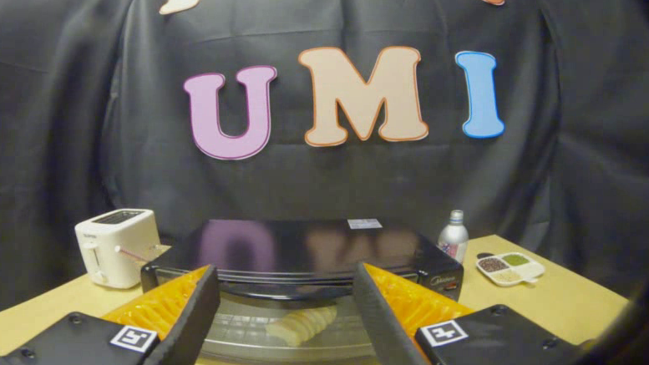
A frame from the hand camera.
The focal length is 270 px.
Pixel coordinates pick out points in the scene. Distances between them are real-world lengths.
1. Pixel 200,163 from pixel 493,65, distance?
approx 98.6 cm
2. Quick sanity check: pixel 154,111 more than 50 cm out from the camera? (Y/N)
Y.
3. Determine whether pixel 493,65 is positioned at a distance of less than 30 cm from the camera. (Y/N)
N.
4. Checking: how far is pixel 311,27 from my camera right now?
Depth: 68.1 cm.
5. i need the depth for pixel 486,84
68.6 cm.
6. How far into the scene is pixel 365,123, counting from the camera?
Maybe 70.9 cm.
